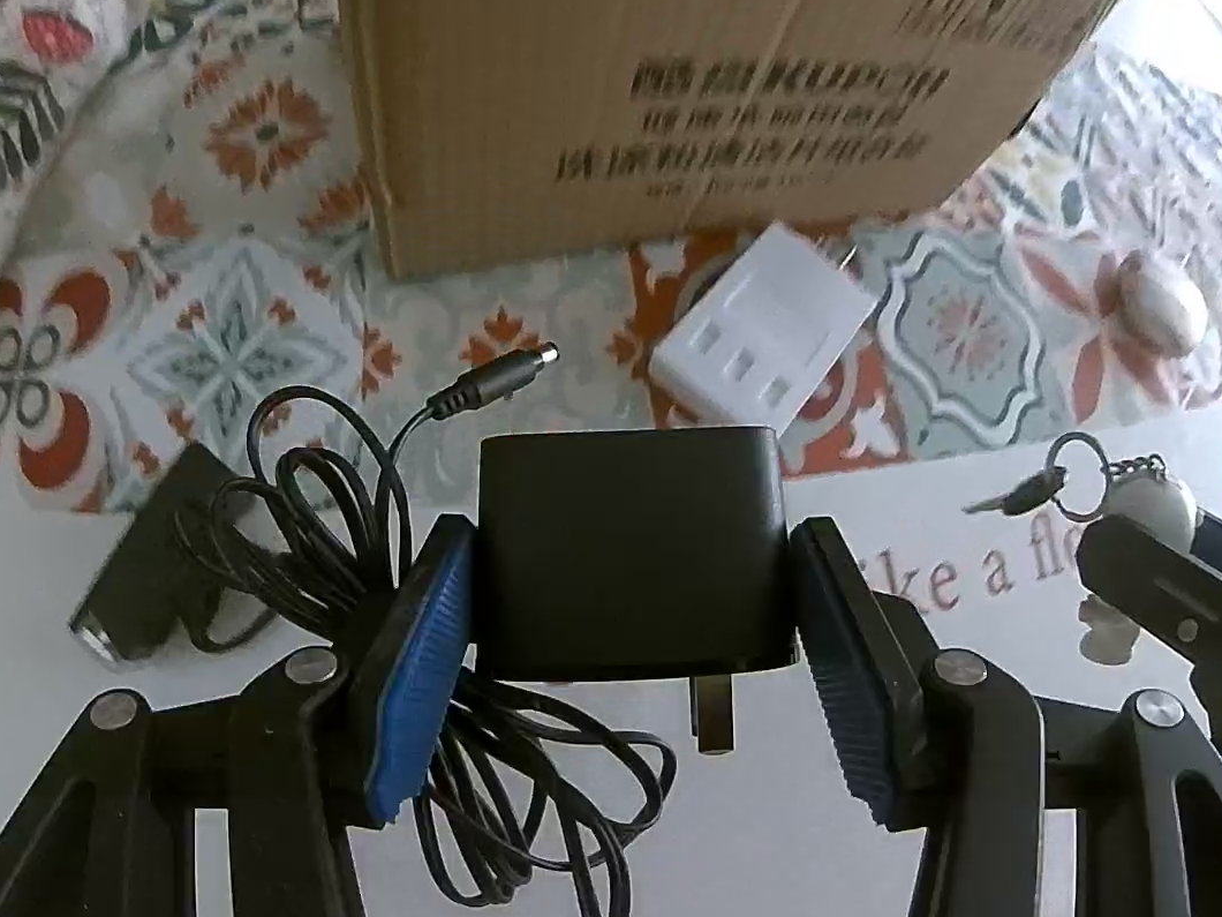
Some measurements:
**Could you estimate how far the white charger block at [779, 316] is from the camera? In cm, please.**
Maybe 23.3 centimetres.

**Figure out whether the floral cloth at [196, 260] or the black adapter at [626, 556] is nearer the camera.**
Pretty sure it's the black adapter.

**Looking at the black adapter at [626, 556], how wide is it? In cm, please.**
Maybe 5.0 centimetres.

